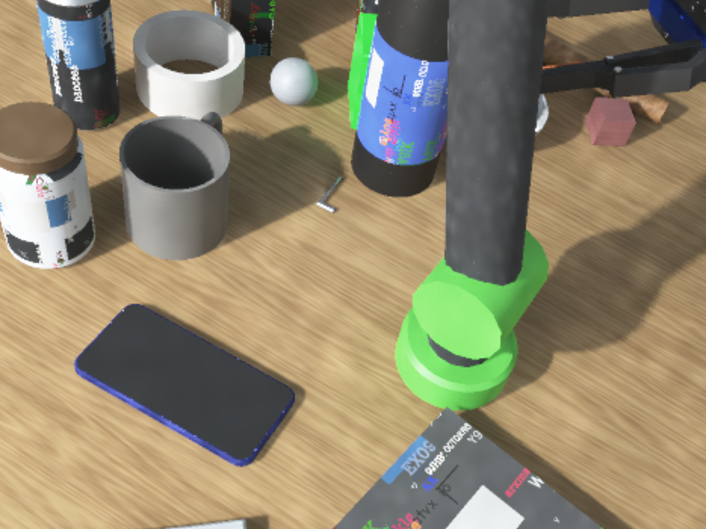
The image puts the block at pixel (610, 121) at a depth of 86.0 cm.
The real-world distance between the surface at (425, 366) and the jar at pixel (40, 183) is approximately 29.1 cm.
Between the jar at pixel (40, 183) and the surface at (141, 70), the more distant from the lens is the surface at (141, 70).
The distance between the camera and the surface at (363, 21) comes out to 81.3 cm.
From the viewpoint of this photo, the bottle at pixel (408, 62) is 69.4 cm away.
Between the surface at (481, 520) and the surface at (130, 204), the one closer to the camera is the surface at (481, 520).
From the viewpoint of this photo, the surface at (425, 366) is 66.0 cm away.
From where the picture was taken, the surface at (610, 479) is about 66.1 cm away.
